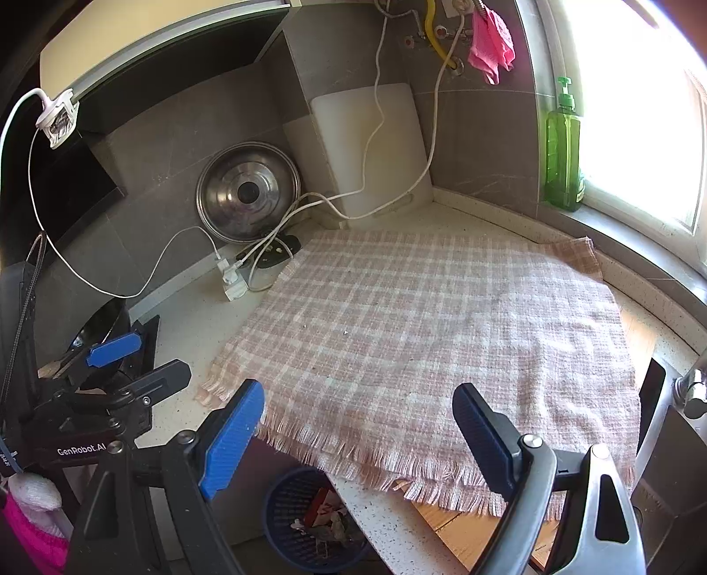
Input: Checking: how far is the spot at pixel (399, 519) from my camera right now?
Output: Depth: 21.8 cm.
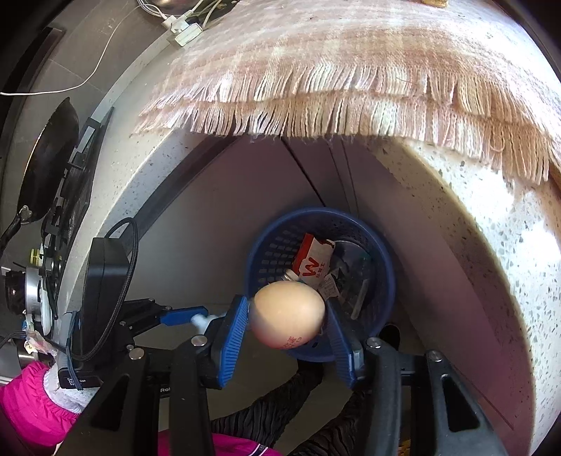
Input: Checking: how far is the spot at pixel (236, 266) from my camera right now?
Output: Depth: 48.2 cm.
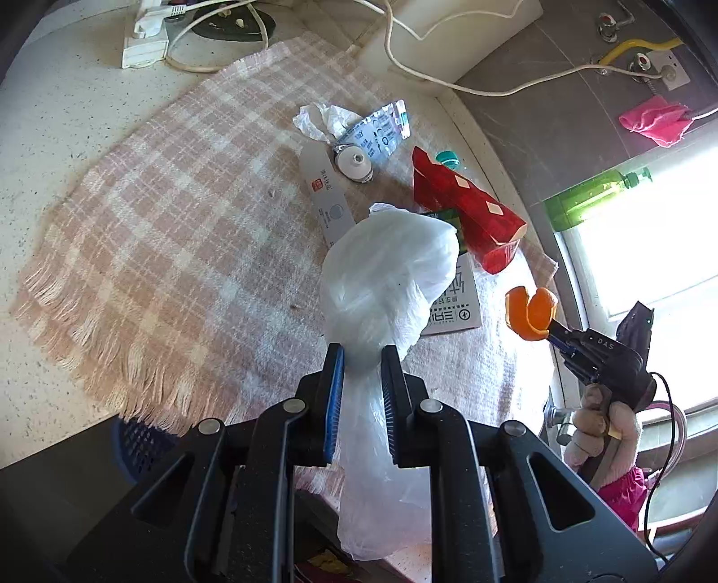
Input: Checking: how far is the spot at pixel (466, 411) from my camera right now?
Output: Depth: 25.4 cm.
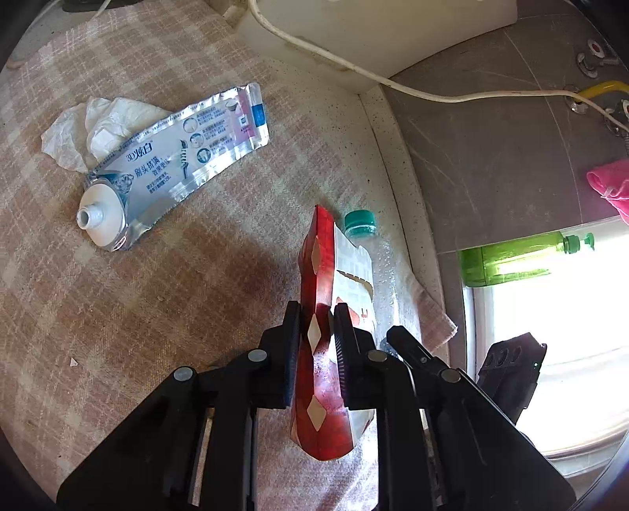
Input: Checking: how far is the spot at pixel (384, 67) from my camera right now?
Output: Depth: 31.1 cm.
